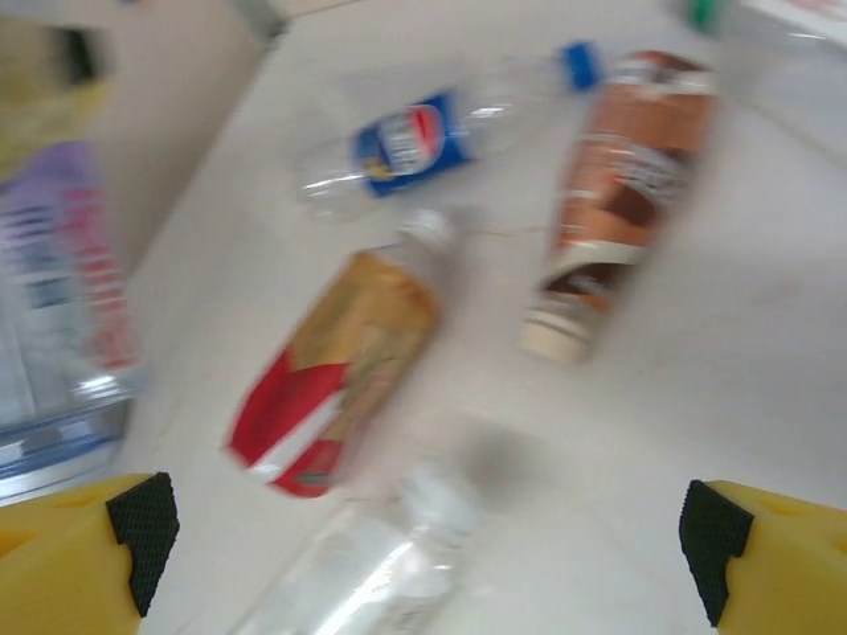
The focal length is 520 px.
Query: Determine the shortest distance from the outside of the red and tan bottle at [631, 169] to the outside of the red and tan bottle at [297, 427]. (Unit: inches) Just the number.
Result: 2
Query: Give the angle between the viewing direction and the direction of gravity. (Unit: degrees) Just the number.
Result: 40
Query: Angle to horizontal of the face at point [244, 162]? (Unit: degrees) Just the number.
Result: 0
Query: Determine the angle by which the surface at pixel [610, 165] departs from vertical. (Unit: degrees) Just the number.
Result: 78
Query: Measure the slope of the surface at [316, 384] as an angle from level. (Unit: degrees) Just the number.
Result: 21
